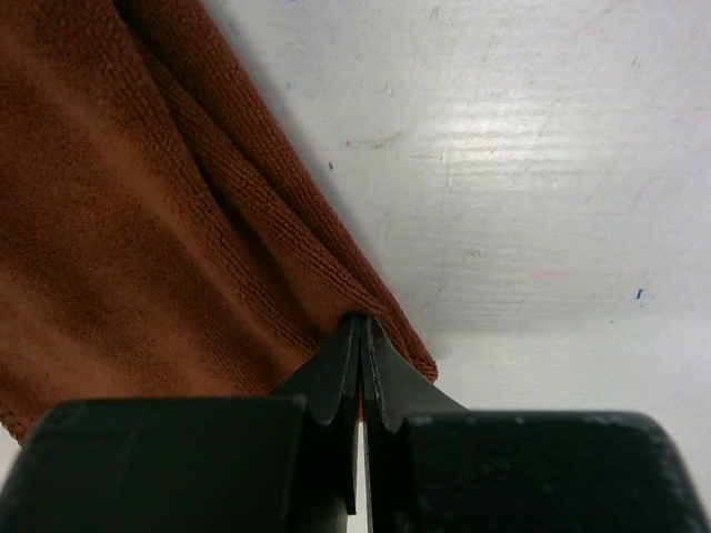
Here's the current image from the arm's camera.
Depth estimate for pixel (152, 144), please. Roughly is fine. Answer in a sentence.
Looking through the camera, pixel (152, 144) is about 112 mm away.
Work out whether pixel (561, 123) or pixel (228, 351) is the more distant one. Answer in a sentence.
Between pixel (561, 123) and pixel (228, 351), the object deeper in the scene is pixel (228, 351).
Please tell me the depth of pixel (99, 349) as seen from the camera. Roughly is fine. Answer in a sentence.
From the viewpoint of this photo, pixel (99, 349) is 155 mm away.
